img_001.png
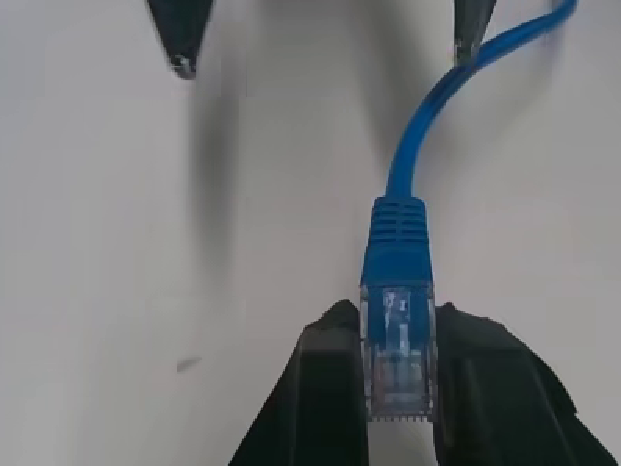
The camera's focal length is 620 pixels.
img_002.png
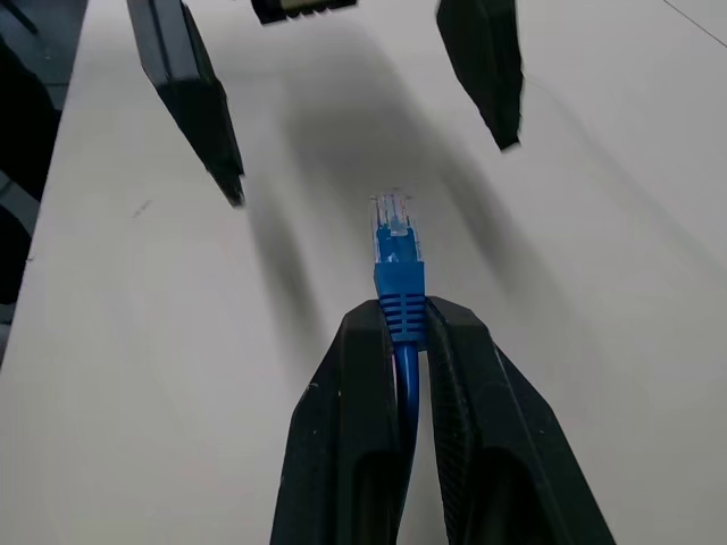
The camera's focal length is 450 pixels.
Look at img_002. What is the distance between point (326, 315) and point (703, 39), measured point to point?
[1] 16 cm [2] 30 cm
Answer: 2
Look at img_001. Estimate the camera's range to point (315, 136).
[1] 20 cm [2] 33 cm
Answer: 1
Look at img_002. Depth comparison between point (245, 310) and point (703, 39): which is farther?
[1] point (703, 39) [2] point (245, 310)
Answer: 1
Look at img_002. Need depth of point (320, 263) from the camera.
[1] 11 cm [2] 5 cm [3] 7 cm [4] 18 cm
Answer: 4
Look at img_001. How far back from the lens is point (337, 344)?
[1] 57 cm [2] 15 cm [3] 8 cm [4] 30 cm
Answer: 3
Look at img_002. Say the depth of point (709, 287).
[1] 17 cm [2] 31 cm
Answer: 1
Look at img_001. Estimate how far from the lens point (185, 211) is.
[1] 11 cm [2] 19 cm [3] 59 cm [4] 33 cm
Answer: 2
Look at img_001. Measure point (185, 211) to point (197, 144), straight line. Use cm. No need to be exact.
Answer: 3 cm.
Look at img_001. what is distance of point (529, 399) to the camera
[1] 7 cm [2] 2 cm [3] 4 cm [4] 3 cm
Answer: 1
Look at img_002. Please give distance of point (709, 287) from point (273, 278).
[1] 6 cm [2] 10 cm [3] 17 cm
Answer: 3
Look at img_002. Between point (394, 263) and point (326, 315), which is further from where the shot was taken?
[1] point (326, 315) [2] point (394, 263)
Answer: 1
